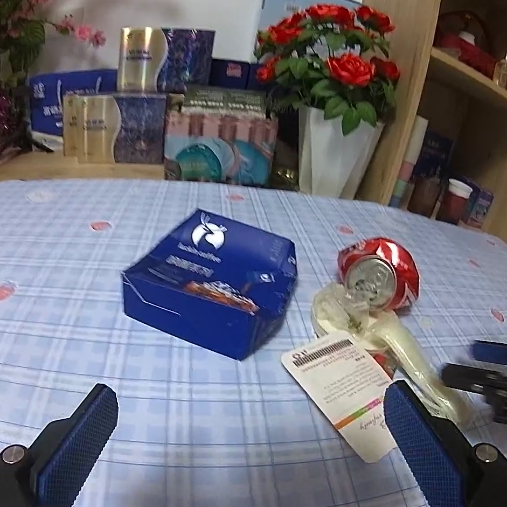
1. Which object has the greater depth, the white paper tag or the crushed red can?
crushed red can
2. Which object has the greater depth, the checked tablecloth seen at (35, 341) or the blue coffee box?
blue coffee box
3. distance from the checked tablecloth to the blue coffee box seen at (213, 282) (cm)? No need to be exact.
17
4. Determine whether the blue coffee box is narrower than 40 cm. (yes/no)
yes
